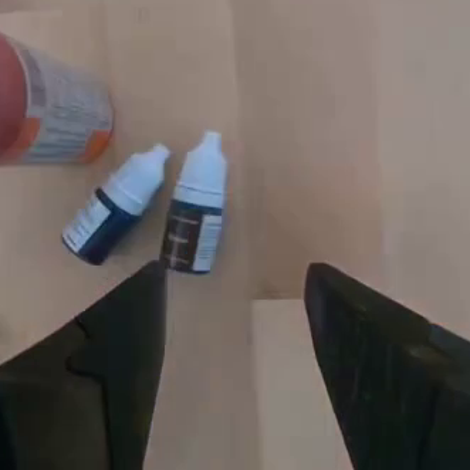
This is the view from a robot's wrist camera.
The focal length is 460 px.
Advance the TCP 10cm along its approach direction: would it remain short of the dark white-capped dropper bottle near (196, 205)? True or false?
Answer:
false
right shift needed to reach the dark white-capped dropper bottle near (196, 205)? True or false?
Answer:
false
